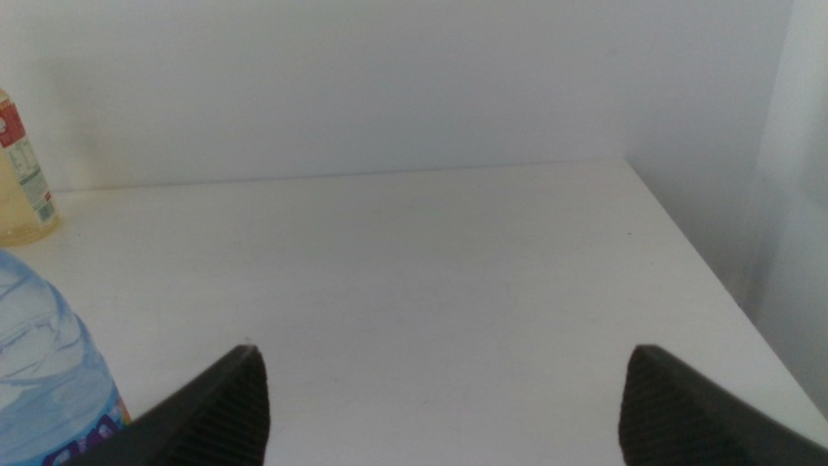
Image up/down needed from the gripper axis for the bottle located at (x=61, y=405)	down
end effector to the bottle located at (x=61, y=405) axial	9.8 centimeters
the bottle located at (x=61, y=405) side-to-side offset from the fingertips	14.9 centimeters to the left
